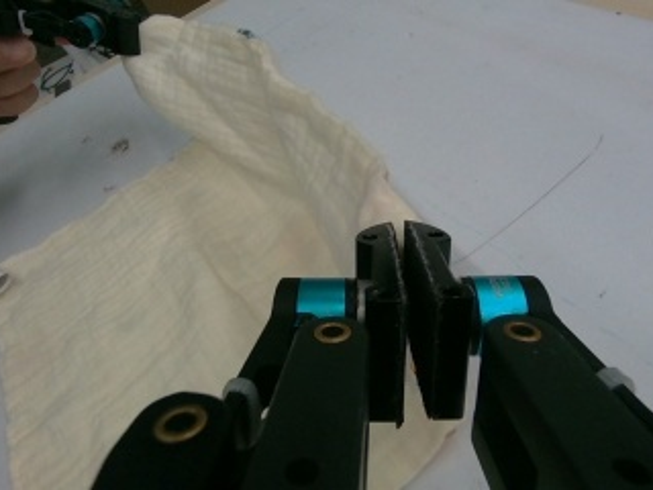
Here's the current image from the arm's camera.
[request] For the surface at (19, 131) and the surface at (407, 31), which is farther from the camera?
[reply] the surface at (19, 131)
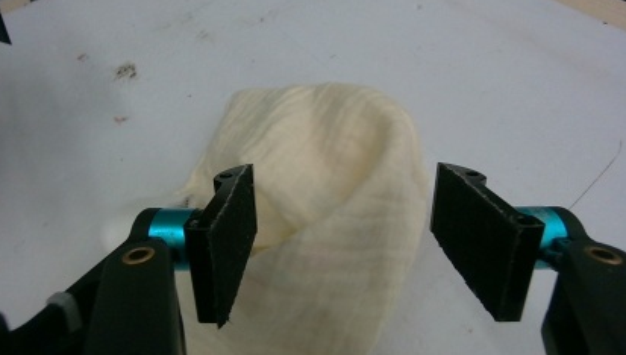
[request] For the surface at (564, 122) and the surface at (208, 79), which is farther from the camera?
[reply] the surface at (208, 79)
